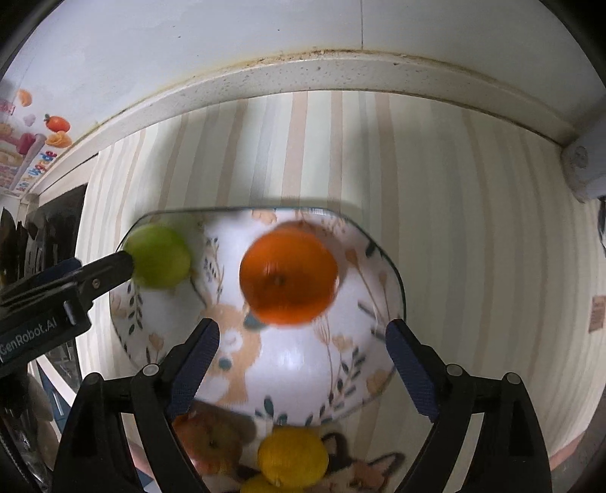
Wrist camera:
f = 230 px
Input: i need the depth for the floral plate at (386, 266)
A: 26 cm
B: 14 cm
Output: B: 14 cm
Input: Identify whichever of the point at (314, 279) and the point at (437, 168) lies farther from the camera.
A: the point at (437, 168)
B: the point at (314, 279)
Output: A: the point at (437, 168)
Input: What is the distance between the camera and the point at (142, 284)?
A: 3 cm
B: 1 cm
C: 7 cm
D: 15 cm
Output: D: 15 cm
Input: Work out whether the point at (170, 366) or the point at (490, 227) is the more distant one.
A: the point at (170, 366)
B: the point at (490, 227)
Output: B: the point at (490, 227)
